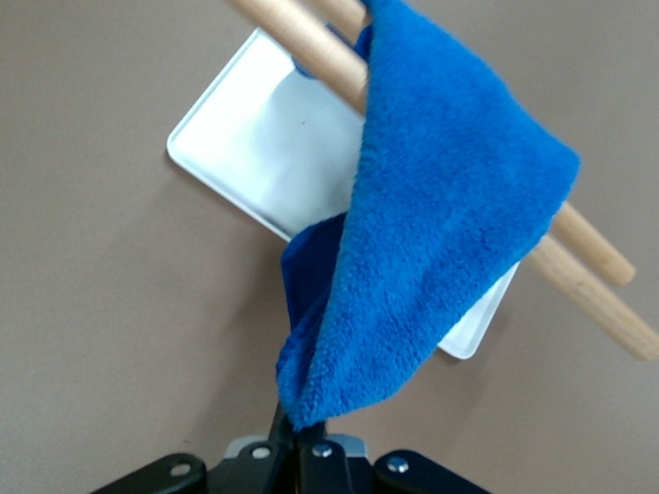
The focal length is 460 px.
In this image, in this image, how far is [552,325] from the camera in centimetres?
34.7

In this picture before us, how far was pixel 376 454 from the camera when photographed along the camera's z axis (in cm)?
29.3

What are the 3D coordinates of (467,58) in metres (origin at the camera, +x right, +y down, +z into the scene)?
(0.050, -0.069, 0.165)

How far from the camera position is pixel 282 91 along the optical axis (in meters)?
0.290

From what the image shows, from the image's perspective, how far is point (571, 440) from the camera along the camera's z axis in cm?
34.3

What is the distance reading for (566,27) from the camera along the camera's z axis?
1.238 feet

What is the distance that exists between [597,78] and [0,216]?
44.5 centimetres

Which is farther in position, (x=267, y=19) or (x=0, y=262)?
(x=0, y=262)

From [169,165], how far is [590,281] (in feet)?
0.744

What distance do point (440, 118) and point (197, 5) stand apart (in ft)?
0.671

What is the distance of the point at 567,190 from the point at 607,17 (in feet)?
1.117

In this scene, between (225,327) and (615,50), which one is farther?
(615,50)

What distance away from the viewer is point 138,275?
0.842 ft

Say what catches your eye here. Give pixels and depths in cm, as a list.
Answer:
- towel (435,250): 14.3 cm
- rods (282,14): 15.1 cm

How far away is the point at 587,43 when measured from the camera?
0.383 metres

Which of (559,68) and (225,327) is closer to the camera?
(225,327)

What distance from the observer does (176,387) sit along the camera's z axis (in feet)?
0.846

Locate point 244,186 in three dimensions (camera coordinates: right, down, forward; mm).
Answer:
(-51, -36, 277)
